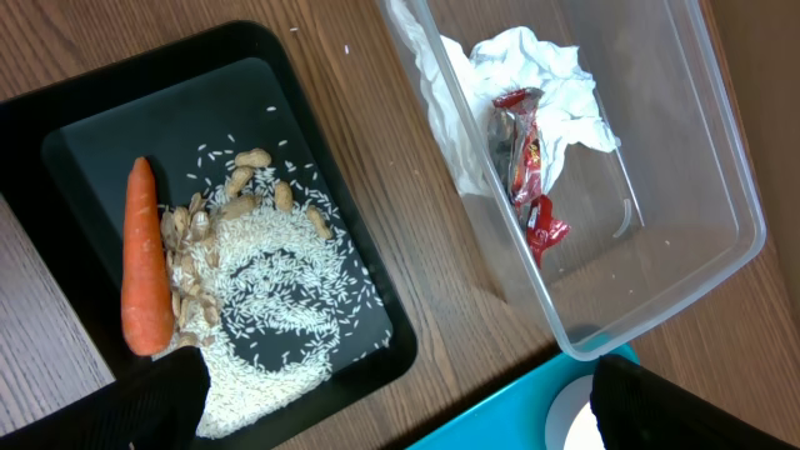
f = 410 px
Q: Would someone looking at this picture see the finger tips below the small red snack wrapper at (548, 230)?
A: Yes.
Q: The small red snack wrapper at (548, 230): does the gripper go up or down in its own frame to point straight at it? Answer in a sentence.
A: In the end effector's frame, the vertical direction toward the small red snack wrapper at (548, 230) is down.
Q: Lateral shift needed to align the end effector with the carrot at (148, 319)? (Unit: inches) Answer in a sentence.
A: With respect to the gripper tips, the lateral displacement of the carrot at (148, 319) is 6.7in to the left.
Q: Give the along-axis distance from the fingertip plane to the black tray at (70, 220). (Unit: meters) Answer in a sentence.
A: Depth-wise, along the approach, the black tray at (70, 220) lies in front of the fingers by 0.179m.
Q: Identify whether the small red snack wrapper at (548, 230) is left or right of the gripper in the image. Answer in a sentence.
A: To center on the small red snack wrapper at (548, 230), the arm must translate right.
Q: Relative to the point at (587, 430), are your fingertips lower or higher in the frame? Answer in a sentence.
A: The fingertips are higher in the frame.
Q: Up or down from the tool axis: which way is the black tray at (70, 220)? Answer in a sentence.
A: To aim directly at the black tray at (70, 220), the end effector must shift, in its own frame, down.
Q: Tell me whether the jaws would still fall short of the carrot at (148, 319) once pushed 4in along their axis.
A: Yes
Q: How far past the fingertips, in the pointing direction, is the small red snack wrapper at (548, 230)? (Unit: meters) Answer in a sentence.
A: In the gripper's forward direction, the gap from the tips to the small red snack wrapper at (548, 230) measures 0.213m.
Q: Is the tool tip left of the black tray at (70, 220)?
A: No
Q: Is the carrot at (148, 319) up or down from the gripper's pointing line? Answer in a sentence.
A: In the gripper frame, the vertical direction toward the carrot at (148, 319) is down.
